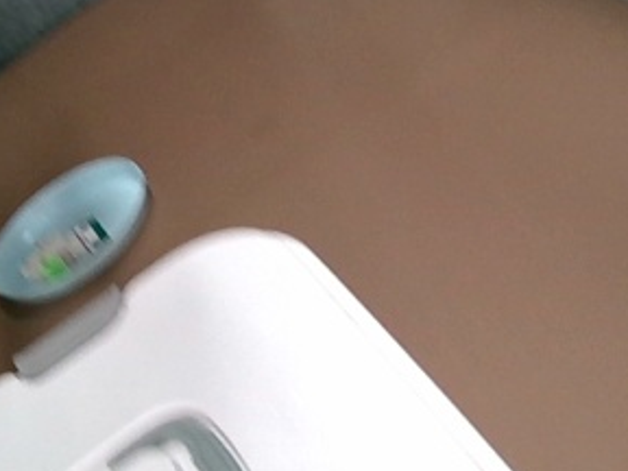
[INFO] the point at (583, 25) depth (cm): 70
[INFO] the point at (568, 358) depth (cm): 47
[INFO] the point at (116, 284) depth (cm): 74
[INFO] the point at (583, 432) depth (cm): 43
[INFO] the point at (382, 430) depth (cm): 29
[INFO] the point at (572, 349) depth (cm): 48
